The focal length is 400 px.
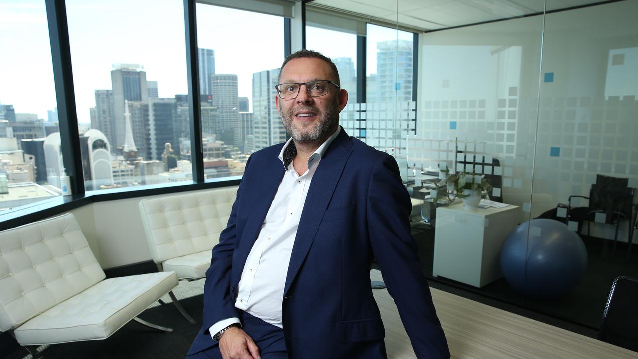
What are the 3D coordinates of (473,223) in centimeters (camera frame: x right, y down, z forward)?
(129, 37, 334)

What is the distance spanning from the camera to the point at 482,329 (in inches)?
51.6

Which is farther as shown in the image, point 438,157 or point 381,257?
point 438,157

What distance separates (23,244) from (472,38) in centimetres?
351

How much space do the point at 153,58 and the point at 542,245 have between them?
3.77m

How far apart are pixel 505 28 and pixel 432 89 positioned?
0.74 metres

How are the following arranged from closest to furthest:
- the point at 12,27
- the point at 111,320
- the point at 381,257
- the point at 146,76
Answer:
the point at 381,257 < the point at 111,320 < the point at 12,27 < the point at 146,76

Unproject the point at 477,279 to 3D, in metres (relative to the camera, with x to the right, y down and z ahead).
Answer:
(1.33, 0.84, 3.36)

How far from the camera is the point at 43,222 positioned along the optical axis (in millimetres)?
2652

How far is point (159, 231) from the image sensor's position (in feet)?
10.8

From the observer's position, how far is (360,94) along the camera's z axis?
4.41 m

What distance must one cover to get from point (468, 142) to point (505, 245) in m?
0.87

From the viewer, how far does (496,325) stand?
133 cm

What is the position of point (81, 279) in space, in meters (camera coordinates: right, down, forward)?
(-1.59, 0.67, 2.69)

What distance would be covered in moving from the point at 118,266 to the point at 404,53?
329 centimetres

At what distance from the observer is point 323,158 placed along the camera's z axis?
1373 millimetres

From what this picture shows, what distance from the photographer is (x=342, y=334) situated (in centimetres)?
120

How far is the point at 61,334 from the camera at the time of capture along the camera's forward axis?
2.13 m

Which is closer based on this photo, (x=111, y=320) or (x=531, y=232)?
(x=111, y=320)

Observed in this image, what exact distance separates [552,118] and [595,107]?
0.26 metres

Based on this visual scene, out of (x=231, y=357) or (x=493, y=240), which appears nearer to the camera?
(x=231, y=357)

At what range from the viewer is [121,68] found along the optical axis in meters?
3.71

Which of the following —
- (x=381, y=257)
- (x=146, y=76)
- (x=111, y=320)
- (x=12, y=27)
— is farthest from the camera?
(x=146, y=76)
